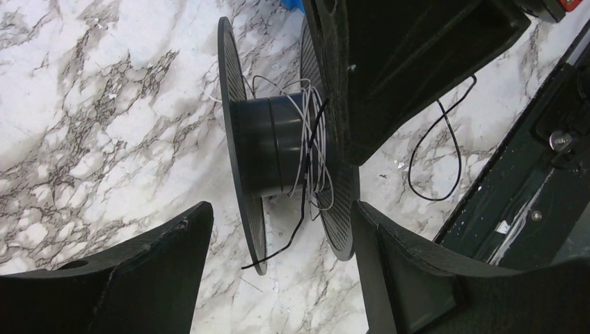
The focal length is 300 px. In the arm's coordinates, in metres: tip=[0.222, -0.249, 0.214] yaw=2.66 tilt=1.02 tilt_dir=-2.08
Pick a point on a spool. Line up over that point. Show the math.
Spool: at (263, 120)
Spot straight below the gripper: (281, 211)
Error right in the picture ≈ -0.014 m
Error up in the picture ≈ 0.065 m
Picture right, in the arm's axes = (cos(yaw), sin(yaw)) = (cos(2.66), sin(2.66)) = (-0.886, 0.463)
Picture up, in the arm's axes = (-sin(yaw), cos(yaw)) = (-0.463, -0.886)
Move = error right * picture right + error up * picture up = -0.014 * (-0.886, 0.463) + 0.065 * (-0.463, -0.886) = (-0.018, -0.064) m
Goal = tip + move = (0.222, -0.249) + (-0.018, -0.064) = (0.204, -0.313) m
Distance to move = sqrt((-0.018)^2 + (-0.064)^2) = 0.066 m
Lined up to begin with (within 0.02 m)? 0.066 >= 0.02, so no
